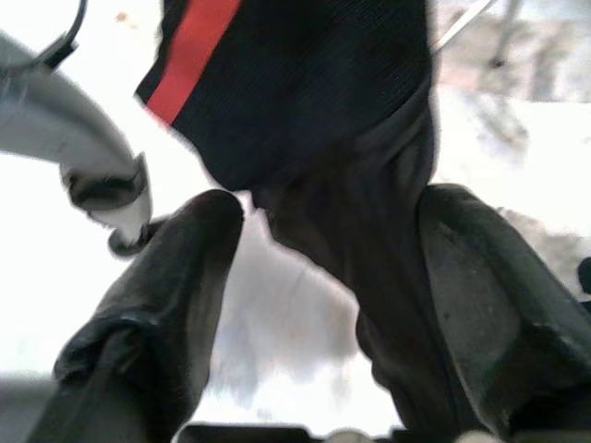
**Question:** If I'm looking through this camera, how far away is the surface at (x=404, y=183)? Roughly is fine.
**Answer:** 10 cm

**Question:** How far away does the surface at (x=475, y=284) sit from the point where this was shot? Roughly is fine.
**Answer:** 7 cm

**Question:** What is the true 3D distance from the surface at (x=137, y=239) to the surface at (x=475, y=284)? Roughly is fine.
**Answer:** 72 cm

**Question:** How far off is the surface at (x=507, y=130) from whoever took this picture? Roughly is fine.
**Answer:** 91 cm

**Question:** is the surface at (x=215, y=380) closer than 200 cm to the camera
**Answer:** yes

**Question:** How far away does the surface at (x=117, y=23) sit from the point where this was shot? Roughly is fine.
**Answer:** 96 cm

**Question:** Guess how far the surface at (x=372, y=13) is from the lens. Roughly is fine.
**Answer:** 8 cm

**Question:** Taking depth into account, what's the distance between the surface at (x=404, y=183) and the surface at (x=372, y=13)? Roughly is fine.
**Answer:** 4 cm

